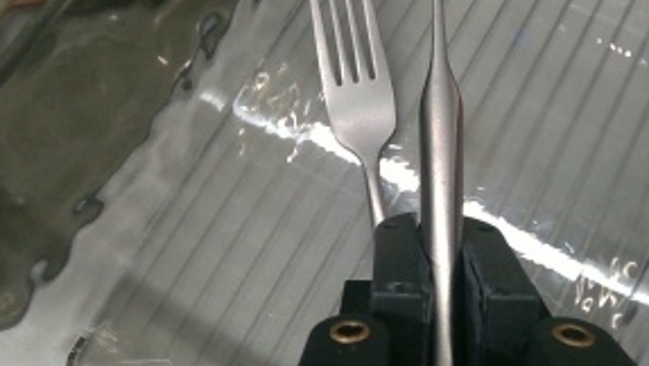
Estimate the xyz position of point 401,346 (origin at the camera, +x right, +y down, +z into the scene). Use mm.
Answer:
(11, 24, 70)

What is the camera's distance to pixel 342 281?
0.515 feet

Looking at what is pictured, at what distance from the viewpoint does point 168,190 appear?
0.18 m

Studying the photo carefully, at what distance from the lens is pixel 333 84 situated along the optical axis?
0.18 m

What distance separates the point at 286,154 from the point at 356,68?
4.1 cm

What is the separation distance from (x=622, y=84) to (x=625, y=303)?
7.4 cm

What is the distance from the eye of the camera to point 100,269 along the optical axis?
17.6cm

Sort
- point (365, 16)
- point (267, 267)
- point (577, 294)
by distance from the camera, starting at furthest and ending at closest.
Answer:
point (365, 16) → point (267, 267) → point (577, 294)

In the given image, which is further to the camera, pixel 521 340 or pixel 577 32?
pixel 577 32

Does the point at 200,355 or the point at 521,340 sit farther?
the point at 200,355

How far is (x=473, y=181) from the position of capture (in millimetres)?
159

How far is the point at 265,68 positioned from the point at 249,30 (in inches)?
0.63

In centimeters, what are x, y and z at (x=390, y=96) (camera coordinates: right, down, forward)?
(2.3, -3.0, 17.3)

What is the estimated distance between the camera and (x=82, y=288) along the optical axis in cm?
17.5

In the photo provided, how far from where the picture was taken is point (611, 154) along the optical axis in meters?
0.15

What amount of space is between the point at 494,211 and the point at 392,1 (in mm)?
89

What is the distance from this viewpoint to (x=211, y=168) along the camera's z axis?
17.9 centimetres

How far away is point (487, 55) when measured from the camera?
17.3 centimetres

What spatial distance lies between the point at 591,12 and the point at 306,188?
0.391ft

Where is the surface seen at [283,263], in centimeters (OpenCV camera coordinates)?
(-1.3, 2.7, 16.3)

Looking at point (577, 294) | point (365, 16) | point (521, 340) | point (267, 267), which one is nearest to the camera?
point (521, 340)
